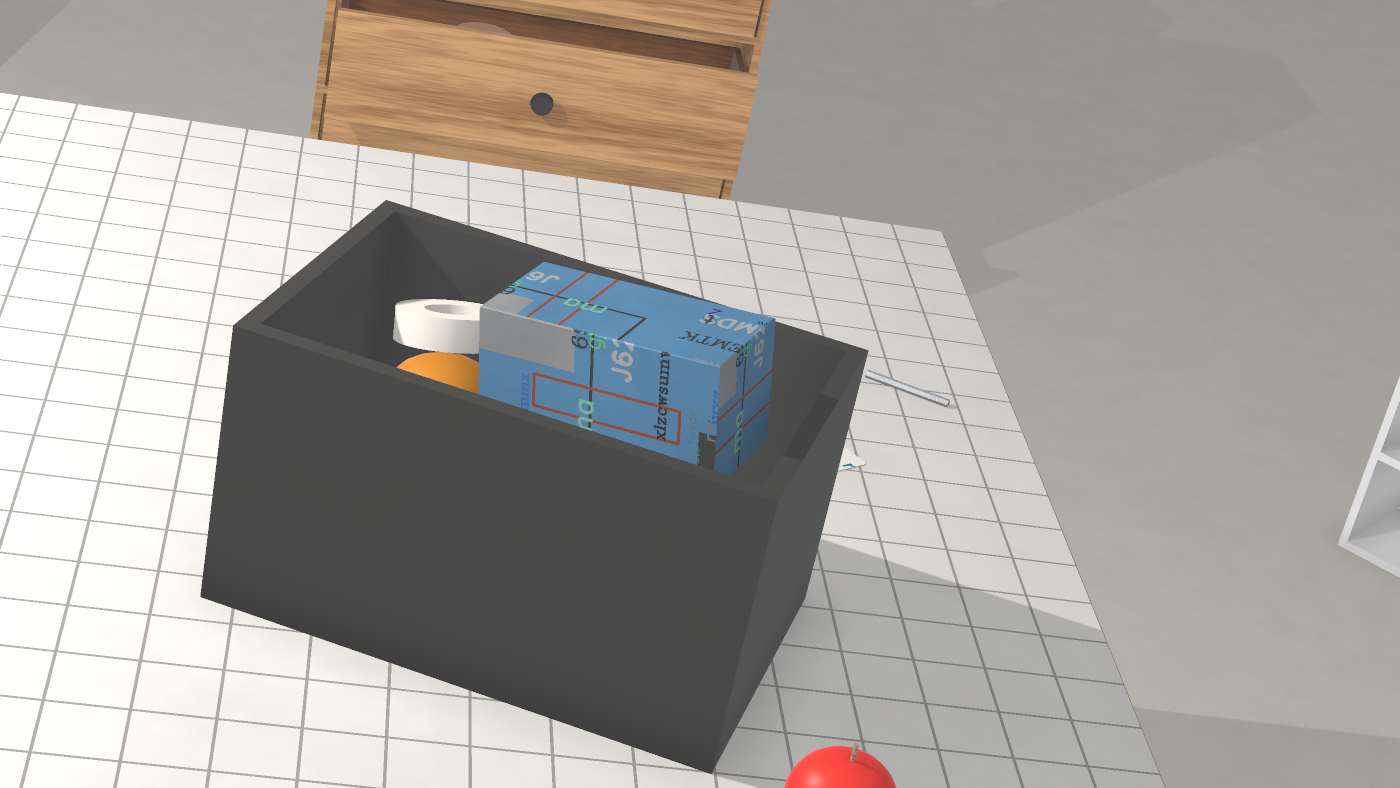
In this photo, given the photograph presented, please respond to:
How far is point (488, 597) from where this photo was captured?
130.6 cm

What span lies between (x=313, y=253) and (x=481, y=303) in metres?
0.35

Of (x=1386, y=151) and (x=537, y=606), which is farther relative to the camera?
(x=1386, y=151)

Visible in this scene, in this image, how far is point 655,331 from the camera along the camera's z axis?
129.3 centimetres

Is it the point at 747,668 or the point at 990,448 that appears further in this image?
the point at 990,448

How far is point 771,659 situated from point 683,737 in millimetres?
122

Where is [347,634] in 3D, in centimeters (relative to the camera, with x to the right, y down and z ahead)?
(-19.2, 13.1, 134.2)

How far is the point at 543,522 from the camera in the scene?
1277 mm

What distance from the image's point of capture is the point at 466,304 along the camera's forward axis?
1.42 metres

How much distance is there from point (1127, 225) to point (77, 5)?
1707 mm

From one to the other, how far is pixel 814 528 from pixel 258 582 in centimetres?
31.6

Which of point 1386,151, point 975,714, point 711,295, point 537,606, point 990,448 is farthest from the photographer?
point 1386,151

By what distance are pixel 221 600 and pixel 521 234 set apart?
57.2cm

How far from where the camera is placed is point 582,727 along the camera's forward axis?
4.336 ft

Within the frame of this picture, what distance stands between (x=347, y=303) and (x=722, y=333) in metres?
0.25

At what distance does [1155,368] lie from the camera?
3497mm

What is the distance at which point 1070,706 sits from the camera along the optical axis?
143.6 cm

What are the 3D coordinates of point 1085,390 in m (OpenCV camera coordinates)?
(0.529, -0.005, 3.388)

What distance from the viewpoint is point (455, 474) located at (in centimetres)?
128.1

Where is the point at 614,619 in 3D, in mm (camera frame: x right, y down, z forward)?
(-45, 118, 1288)

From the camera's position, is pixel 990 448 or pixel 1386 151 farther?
pixel 1386 151

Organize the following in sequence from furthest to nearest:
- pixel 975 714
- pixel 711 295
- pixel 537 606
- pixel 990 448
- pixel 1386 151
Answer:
pixel 1386 151
pixel 711 295
pixel 990 448
pixel 975 714
pixel 537 606

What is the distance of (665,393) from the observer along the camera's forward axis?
4.201 ft
